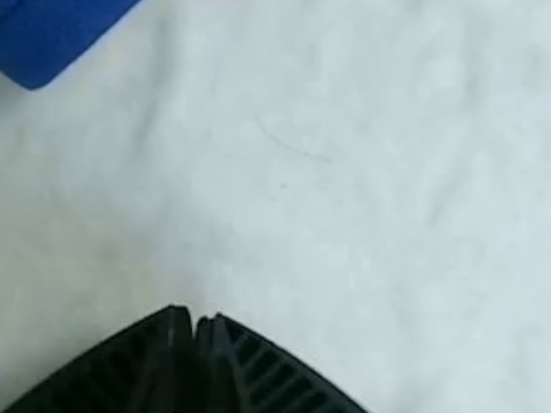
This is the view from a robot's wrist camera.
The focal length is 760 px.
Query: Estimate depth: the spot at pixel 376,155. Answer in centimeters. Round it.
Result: ~14 centimeters
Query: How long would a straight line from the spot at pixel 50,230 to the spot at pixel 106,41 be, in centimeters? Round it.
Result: ~3 centimeters
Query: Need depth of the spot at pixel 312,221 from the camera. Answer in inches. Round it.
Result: ~5 inches
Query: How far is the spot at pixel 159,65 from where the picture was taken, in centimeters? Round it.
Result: ~14 centimeters
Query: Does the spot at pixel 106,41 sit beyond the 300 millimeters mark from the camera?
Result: No
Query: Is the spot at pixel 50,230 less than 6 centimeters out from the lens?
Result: No
